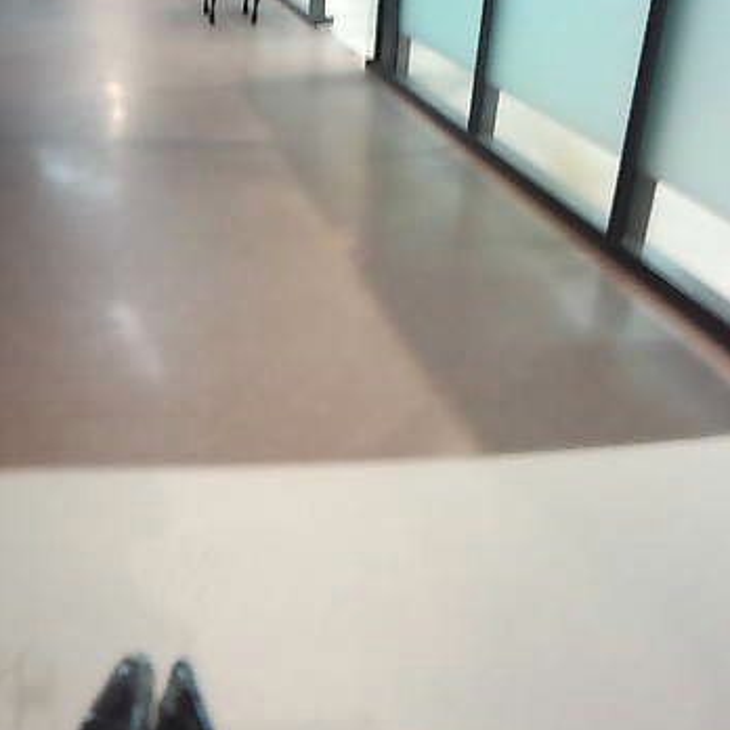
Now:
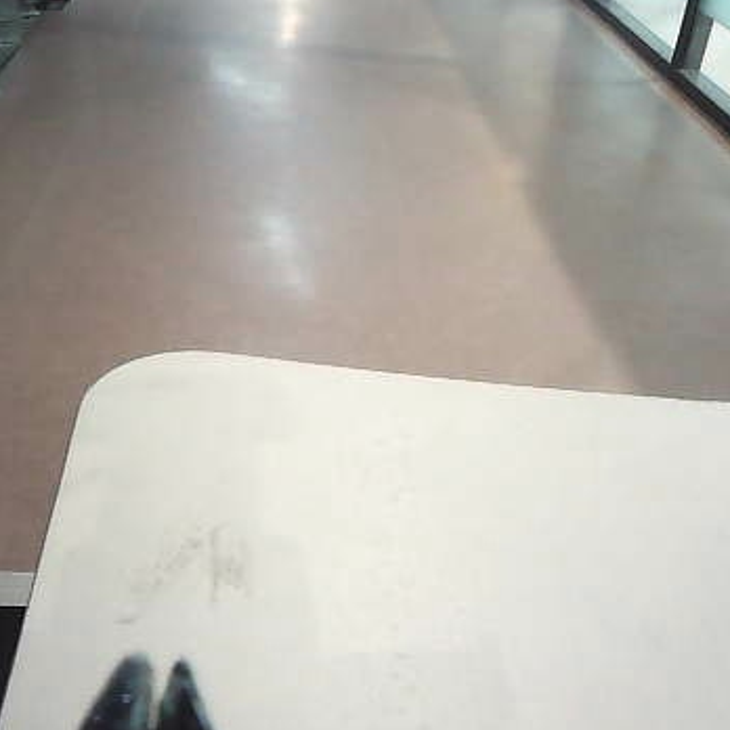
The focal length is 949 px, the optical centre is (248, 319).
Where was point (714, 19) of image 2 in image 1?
[499, 88]
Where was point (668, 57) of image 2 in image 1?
[464, 125]
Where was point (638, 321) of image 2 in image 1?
[467, 373]
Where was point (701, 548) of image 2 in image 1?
[484, 599]
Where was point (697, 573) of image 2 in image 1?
[481, 624]
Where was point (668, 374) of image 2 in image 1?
[499, 419]
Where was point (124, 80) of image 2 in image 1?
out of view
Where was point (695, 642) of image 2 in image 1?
[481, 692]
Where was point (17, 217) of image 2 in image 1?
out of view
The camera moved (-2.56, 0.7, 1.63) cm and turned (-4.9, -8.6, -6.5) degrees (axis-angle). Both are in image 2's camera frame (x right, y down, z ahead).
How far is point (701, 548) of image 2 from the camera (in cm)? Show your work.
In image 1: (484, 599)
Lens distortion: small
Corrected for the turn = (484, 599) rotated by (4.9, 8.6, 6.5) degrees = (604, 557)
Shift in x = 604 - 701 = -97 px
Pixels from centre = 604 - 248 = 356 px
Depth = (focal length · move right - pixels from centre · move ahead) / shift = (949 · (-2.56) - 356 · 1.63) / (-97) = (-2429.44 - 580.28) / (-97) = -3009.72 / (-97) = 31.0 cm
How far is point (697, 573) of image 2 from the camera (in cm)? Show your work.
In image 1: (481, 624)
Lens distortion: small
Corrected for the turn = (481, 624) rotated by (4.9, 8.6, 6.5) degrees = (598, 581)
Shift in x = 598 - 697 = -99 px
Pixels from centre = 598 - 248 = 350 px
Depth = (focal length · move right - pixels from centre · move ahead) / shift = (949 · (-2.56) - 350 · 1.63) / (-99) = (-2429.44 - 570.5) / (-99) = -2999.94 / (-99) = 30.3 cm
